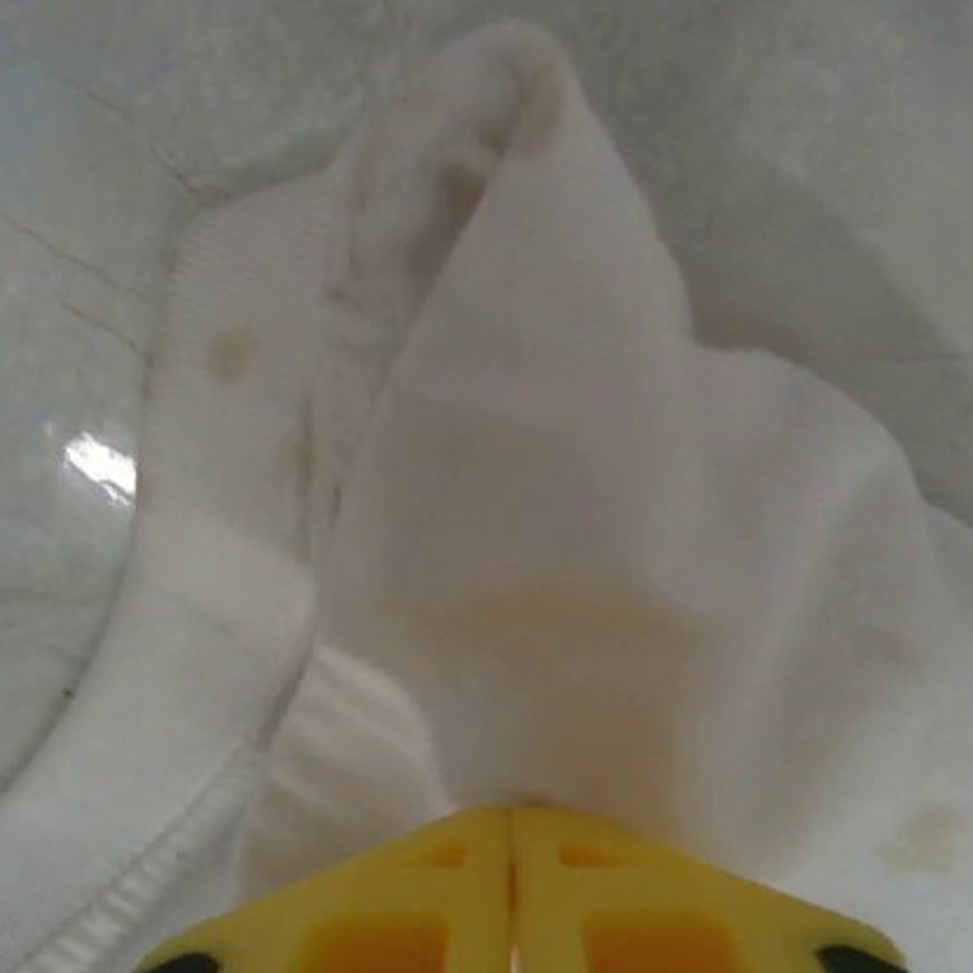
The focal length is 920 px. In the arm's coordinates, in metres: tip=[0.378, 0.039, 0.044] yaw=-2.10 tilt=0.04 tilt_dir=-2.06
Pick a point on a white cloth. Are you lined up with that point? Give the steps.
White cloth: pixel (642, 585)
Going straight down, the gripper lands at: (503, 696)
Gap right in the picture ~ 0.013 m
Gap up in the picture ~ 0.025 m
Picture right, in the arm's axes = (cos(yaw), sin(yaw)) = (cos(-2.10), sin(-2.10)) = (-0.505, -0.863)
Picture up, in the arm's axes = (-sin(yaw), cos(yaw)) = (0.863, -0.505)
Move = gap right * picture right + gap up * picture up = 0.013 * (-0.505, -0.863) + 0.025 * (0.863, -0.505) = (0.015, -0.024) m
Goal = tip + move = (0.378, 0.039) + (0.015, -0.024) = (0.393, 0.015) m
Length of the move = sqrt(0.015**2 + (-0.024)**2) = 0.028 m
Lined up (within 0.02 m)? 0.028 >= 0.02, so no
